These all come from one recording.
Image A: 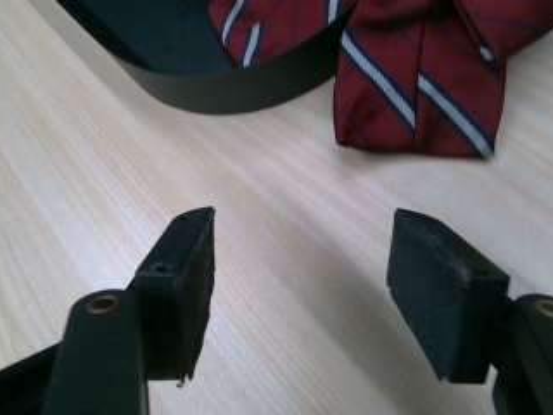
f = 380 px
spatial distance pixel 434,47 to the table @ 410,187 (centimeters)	5
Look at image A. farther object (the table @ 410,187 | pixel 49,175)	pixel 49,175
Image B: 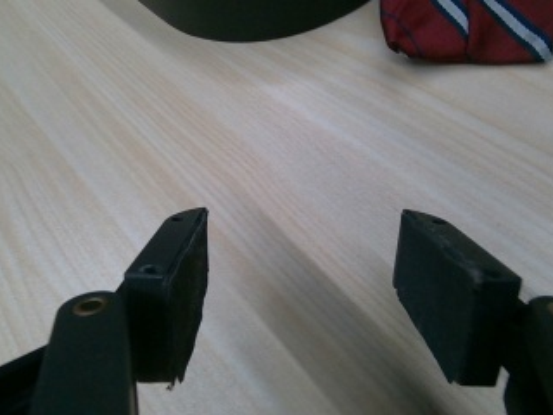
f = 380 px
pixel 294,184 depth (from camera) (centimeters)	14
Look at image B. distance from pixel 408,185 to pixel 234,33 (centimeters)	10
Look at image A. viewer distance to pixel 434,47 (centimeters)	14
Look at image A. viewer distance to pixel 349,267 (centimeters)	14
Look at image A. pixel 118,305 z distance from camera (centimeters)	7
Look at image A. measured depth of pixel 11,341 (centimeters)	16
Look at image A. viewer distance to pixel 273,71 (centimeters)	15
